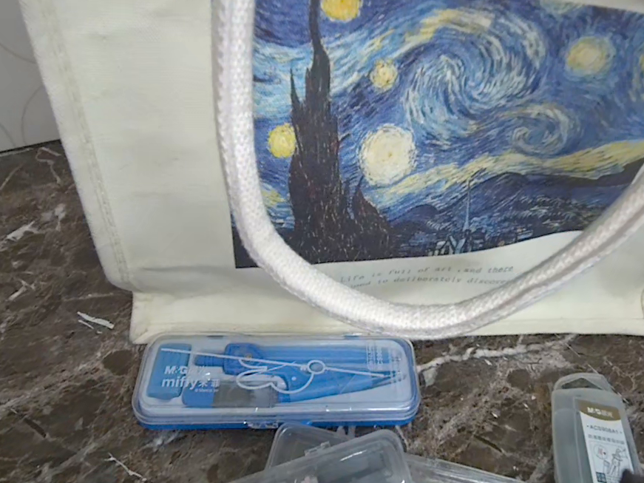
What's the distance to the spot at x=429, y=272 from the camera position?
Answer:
It's 29.2 centimeters away.
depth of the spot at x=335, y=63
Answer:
Approximately 20.9 centimeters.
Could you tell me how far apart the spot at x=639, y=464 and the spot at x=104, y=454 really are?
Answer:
Approximately 28.4 centimeters.
